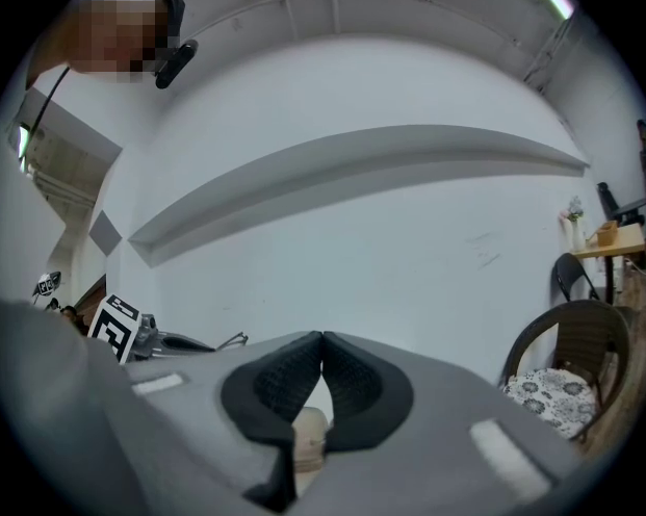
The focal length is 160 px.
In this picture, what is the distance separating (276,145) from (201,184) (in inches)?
12.34

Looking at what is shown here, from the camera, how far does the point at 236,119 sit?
499 millimetres

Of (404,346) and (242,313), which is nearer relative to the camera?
(404,346)

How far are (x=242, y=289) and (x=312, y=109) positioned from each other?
29.03 inches

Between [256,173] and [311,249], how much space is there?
346 millimetres

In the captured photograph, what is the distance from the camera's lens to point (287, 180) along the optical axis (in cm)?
59.6

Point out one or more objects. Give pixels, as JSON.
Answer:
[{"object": "case", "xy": [312, 432]}]

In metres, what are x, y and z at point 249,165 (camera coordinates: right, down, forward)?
(-0.251, -0.312, 0.457)

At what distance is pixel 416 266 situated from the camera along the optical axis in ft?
1.649

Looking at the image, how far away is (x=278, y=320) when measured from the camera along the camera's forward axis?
21.04 inches

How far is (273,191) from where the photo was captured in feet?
1.972

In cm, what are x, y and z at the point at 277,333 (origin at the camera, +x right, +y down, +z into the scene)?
(-16.6, 27.5, 52.9)

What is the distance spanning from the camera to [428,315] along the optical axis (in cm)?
47.6

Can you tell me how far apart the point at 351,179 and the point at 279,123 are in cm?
34.8

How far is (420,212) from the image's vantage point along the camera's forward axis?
52.3 cm

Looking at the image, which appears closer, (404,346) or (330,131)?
(330,131)

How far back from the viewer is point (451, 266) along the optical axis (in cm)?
48.5
